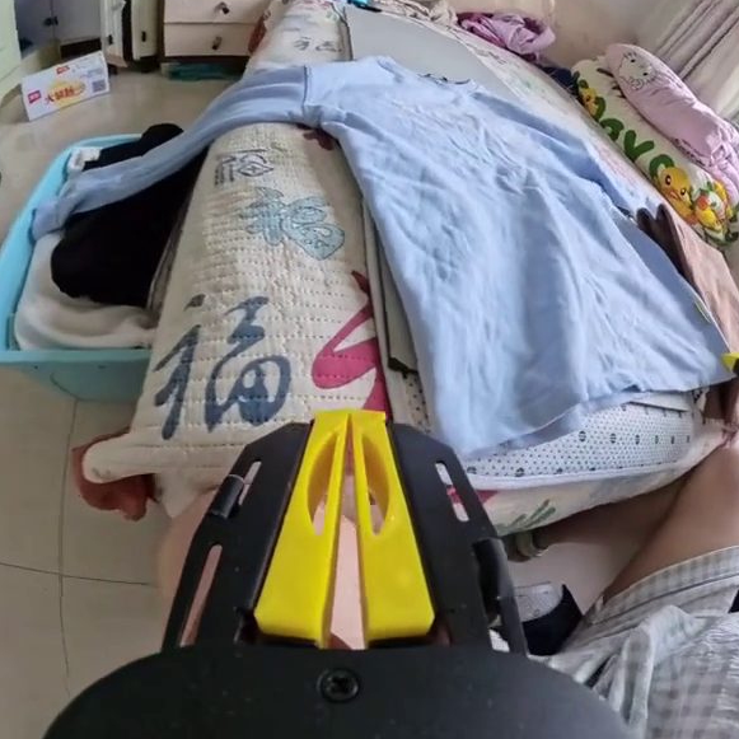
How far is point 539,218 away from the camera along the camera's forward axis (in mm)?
437

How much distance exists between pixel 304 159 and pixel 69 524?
0.79 meters

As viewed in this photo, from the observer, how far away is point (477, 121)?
1.822 feet

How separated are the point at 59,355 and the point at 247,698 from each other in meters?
0.55

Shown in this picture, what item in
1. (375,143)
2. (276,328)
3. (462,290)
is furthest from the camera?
(375,143)

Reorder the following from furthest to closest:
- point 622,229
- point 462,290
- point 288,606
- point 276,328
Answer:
1. point 622,229
2. point 462,290
3. point 276,328
4. point 288,606

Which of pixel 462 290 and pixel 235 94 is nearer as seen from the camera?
pixel 462 290

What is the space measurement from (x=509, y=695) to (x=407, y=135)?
547 millimetres

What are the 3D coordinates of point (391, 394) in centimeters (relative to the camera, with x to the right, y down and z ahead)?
(1.5, 1.8, 24.9)

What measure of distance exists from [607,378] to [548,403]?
4.37 inches

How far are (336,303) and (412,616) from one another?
240 millimetres

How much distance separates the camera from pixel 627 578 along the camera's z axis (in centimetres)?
42.6

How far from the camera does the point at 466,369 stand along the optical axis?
269 millimetres

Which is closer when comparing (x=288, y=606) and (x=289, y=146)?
(x=288, y=606)

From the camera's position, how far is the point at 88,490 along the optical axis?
0.27m

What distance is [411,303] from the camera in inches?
10.96

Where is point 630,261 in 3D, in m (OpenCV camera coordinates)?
(0.442, -0.192, 0.502)

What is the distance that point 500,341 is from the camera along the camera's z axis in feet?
0.98

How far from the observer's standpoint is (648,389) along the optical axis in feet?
1.17

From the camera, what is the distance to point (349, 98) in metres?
0.45

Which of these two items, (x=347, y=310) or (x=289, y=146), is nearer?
(x=347, y=310)

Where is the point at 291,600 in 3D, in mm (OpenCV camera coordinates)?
(-15, 45, 59)

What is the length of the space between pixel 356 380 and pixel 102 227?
530 mm
